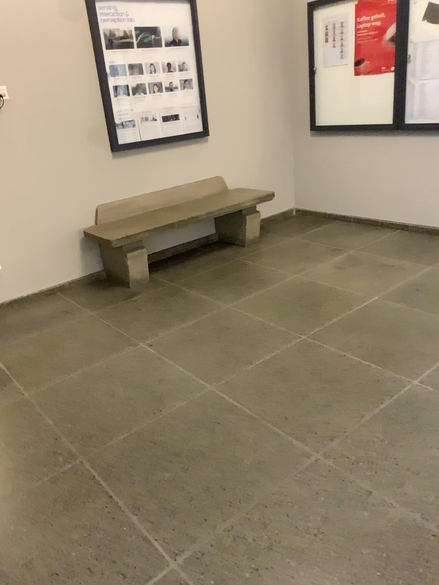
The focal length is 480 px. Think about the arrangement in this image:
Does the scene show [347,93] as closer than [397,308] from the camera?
No

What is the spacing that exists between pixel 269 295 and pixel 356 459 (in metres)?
1.65

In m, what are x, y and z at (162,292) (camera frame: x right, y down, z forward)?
(-0.42, 0.05, 3.63)

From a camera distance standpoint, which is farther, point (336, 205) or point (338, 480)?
point (336, 205)

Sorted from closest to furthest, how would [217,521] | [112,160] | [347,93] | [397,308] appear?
[217,521]
[397,308]
[112,160]
[347,93]

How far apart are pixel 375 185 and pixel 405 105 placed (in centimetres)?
74

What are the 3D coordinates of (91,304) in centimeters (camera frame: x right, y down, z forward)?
(-93, 13, 356)

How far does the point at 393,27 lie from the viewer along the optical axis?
393cm

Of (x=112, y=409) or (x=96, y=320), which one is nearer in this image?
(x=112, y=409)

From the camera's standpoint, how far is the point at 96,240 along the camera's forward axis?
384cm

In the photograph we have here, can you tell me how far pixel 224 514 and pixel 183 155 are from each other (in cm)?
334

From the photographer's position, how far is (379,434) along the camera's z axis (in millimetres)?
1962

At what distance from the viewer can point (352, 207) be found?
4.79 m

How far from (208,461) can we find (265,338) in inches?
40.5

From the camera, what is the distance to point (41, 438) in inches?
84.7

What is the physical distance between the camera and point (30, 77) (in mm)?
3377

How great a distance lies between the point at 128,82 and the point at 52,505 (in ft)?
10.4

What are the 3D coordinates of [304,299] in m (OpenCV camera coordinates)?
(0.57, 0.09, 3.24)

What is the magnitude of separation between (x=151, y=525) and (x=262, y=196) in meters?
3.21

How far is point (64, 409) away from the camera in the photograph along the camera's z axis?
235 centimetres

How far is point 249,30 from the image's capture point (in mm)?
4488

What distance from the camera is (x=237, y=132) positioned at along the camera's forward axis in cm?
467

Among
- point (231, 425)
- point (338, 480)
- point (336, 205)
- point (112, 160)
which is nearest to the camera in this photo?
point (338, 480)
